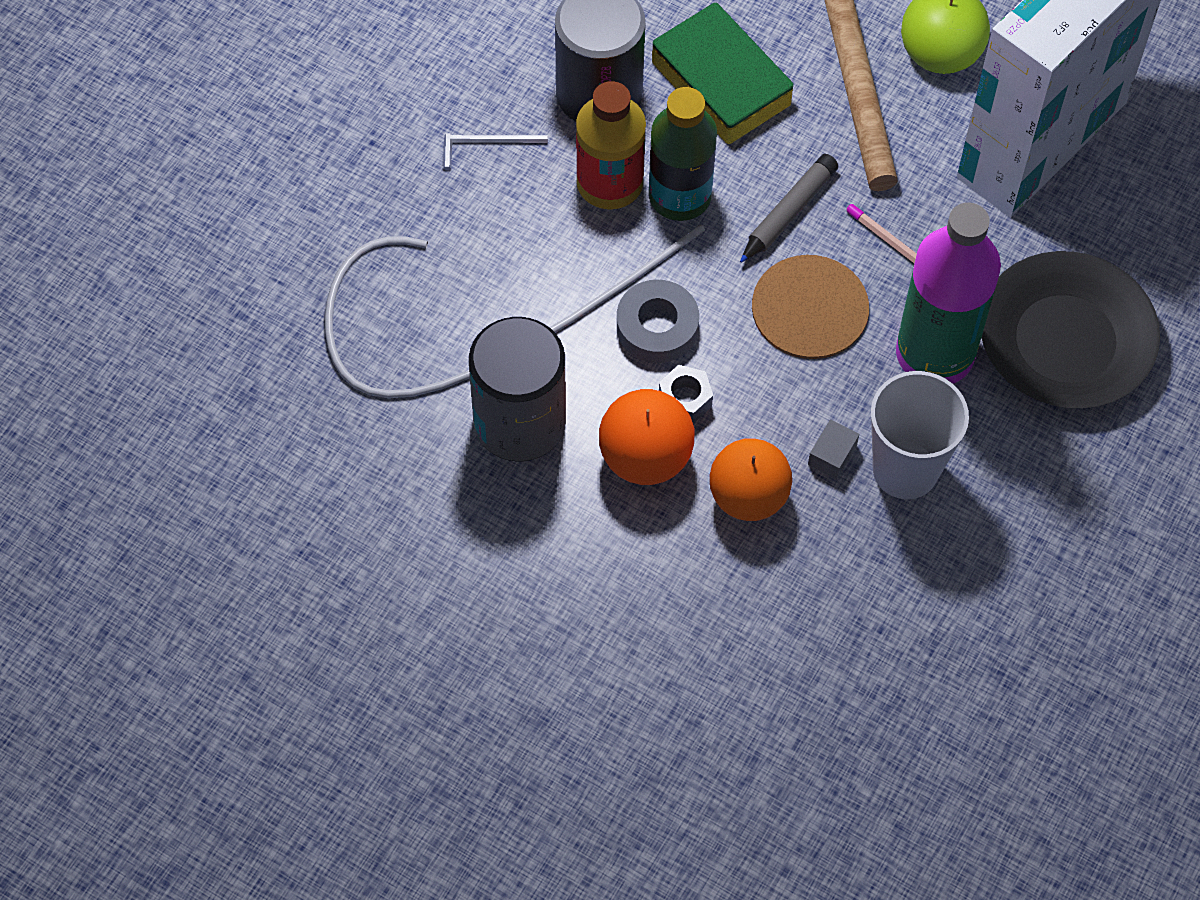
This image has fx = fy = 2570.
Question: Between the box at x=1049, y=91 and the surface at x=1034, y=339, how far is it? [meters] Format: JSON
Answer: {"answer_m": 0.21}

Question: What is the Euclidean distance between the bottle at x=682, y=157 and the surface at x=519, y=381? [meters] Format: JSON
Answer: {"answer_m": 0.25}

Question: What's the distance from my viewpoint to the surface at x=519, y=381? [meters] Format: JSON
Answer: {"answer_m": 1.95}

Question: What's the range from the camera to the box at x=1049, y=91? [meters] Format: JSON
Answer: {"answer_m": 1.99}

